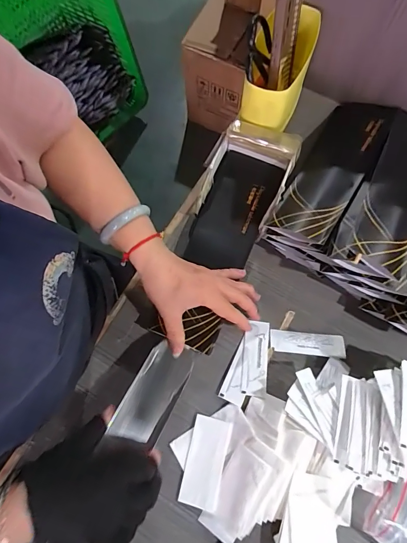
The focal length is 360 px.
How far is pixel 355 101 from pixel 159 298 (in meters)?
0.437

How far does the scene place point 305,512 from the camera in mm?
382

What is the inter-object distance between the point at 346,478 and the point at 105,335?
0.325m

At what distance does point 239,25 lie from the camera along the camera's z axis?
110.5cm

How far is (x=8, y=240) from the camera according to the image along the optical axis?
25.7cm

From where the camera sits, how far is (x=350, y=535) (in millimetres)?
394

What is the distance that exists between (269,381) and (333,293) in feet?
0.473

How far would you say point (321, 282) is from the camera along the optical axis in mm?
481

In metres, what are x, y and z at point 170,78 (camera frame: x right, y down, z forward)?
(-0.131, -0.770, 1.420)

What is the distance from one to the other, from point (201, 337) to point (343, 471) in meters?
0.213

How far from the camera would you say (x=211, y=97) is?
3.811 feet

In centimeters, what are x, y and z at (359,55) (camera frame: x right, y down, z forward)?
(21.7, -30.2, 49.5)

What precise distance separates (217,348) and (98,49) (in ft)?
3.576

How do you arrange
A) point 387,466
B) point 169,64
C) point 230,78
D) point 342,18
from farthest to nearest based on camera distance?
point 169,64 → point 230,78 → point 342,18 → point 387,466

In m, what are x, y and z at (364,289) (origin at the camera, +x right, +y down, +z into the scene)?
(0.196, 0.021, 0.431)

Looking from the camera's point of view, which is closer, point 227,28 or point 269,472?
point 269,472

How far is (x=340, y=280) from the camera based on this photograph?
44.4 centimetres

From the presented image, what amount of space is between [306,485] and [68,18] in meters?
1.489

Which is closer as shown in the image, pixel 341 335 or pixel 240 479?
pixel 240 479

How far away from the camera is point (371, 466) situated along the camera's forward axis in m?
0.364

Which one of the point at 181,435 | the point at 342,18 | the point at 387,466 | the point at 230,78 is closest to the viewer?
the point at 387,466

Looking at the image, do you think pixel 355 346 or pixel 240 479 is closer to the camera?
pixel 240 479

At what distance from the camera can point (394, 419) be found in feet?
1.217
